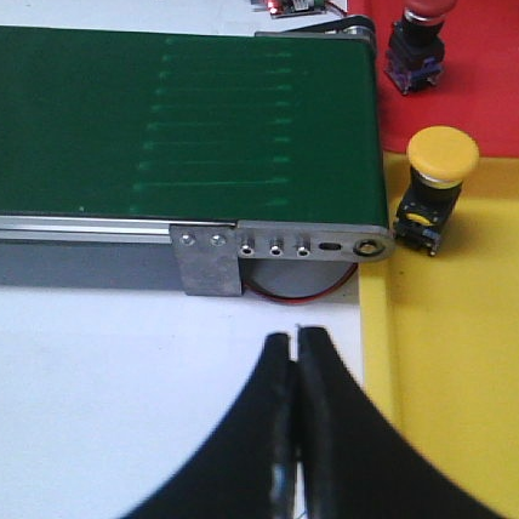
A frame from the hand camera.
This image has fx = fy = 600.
- Tell me how wide the yellow button at pixel <441, 152> is.
Options: 2.6 centimetres | 3.7 centimetres
- 3.7 centimetres
- Estimate how far from the lens the yellow button at pixel <441, 152> is.
Options: 46.4 centimetres | 31.8 centimetres
- 31.8 centimetres
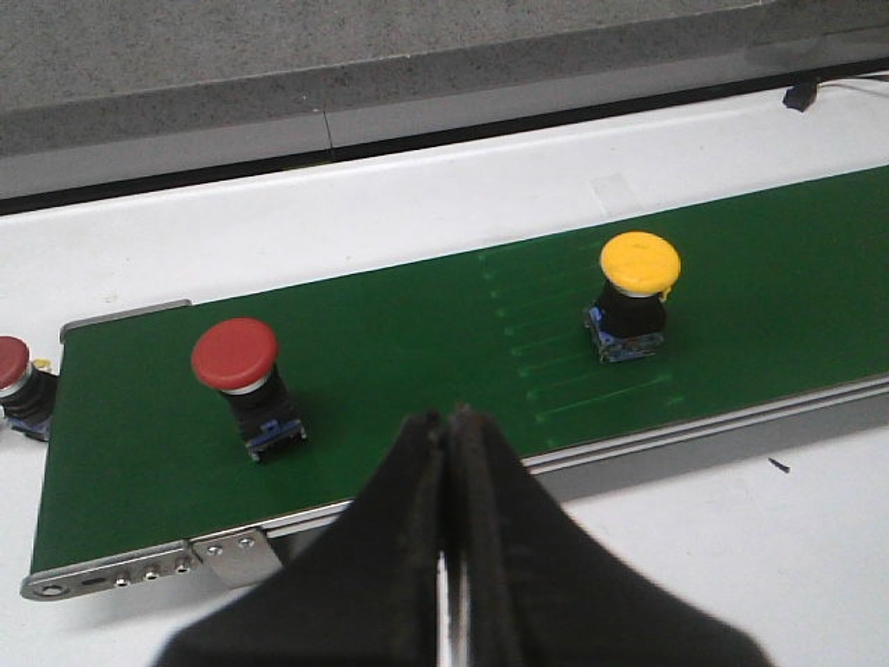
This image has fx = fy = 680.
- Tell me how wide the large red button at pixel <236, 353> is.
Options: 1.9 centimetres | 3.7 centimetres
- 3.7 centimetres
- Estimate how far from the lens the yellow button at pixel <641, 263> is.
Options: 33.5 centimetres | 50.7 centimetres
- 33.5 centimetres
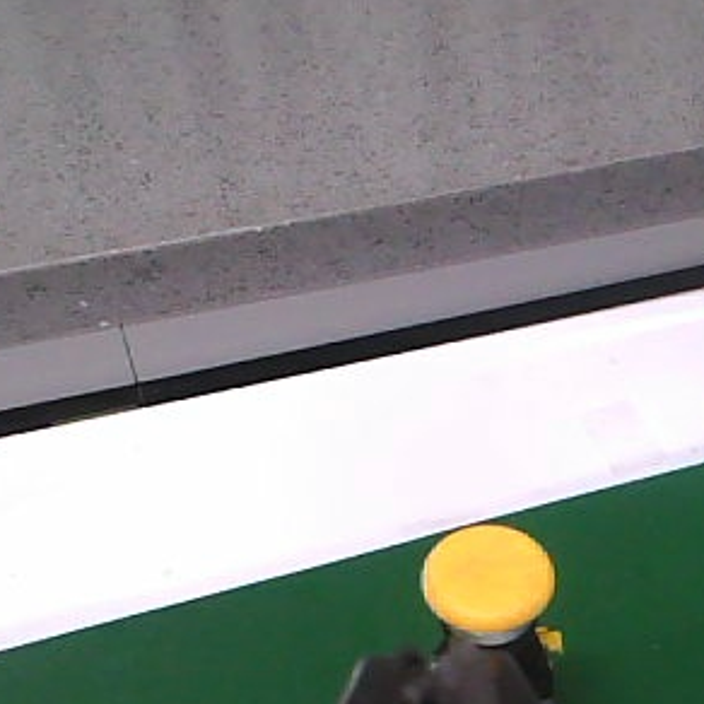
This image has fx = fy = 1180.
- Estimate how far from the lens the yellow button is.
Options: 31.3 centimetres | 59.8 centimetres
- 31.3 centimetres
